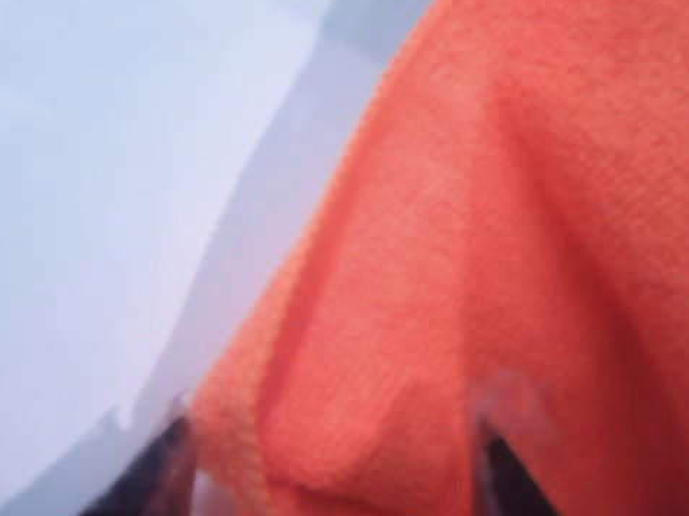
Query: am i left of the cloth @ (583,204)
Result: Yes
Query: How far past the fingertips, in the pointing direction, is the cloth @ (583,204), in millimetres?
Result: 41 millimetres
